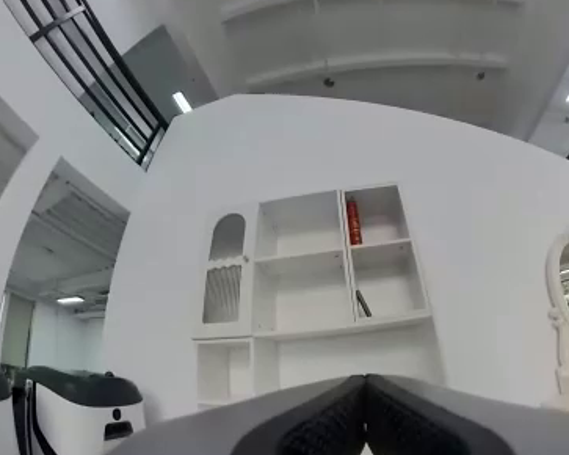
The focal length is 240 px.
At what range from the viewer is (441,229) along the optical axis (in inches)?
42.44

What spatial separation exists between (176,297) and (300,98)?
195.9 cm

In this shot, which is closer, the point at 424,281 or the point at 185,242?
the point at 424,281

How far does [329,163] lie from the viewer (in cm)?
157.7

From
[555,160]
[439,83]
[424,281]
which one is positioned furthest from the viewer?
[439,83]

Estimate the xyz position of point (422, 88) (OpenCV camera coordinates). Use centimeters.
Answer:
(244.9, -282.7, 379.5)

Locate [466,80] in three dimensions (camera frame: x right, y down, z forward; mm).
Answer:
(3186, -3013, 3332)

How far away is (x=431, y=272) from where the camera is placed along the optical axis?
0.99 meters

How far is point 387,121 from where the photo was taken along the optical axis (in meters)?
1.66

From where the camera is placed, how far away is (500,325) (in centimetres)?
72.5

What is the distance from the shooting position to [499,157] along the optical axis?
1.19 meters

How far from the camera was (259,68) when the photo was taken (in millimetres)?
4283

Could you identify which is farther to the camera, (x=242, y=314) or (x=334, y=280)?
(x=334, y=280)

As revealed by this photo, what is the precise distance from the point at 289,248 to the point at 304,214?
0.21 meters

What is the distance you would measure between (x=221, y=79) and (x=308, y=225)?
4.07 metres

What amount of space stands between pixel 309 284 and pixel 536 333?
1.20 m

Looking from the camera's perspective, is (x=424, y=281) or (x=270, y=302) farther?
(x=270, y=302)

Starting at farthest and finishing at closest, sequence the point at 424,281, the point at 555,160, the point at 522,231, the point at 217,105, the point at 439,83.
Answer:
the point at 439,83, the point at 217,105, the point at 555,160, the point at 522,231, the point at 424,281

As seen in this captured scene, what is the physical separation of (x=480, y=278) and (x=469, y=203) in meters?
0.48

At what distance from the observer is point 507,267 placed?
84.0 cm

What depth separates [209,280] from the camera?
3.581ft

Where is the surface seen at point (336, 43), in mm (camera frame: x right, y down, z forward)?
(681, -3282, 3674)

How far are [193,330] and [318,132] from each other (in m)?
1.56
